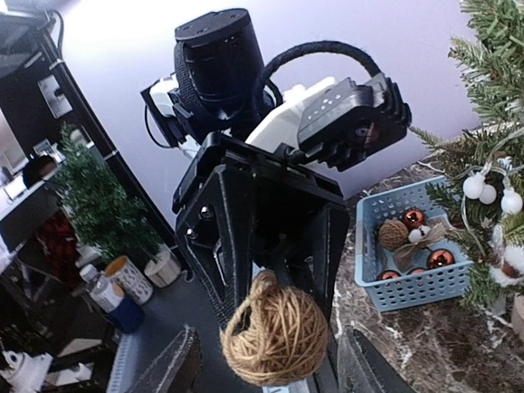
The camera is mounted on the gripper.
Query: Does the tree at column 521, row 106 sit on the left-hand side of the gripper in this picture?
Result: Nope.
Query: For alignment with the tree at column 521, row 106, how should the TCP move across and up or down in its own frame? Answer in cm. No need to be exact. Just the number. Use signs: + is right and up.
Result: [19, 7]
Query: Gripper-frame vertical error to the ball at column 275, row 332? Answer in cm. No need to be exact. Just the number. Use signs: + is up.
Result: -2
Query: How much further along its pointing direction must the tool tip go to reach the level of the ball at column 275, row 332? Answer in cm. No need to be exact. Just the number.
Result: 2
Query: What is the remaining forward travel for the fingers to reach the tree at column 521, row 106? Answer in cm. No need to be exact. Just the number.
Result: 12
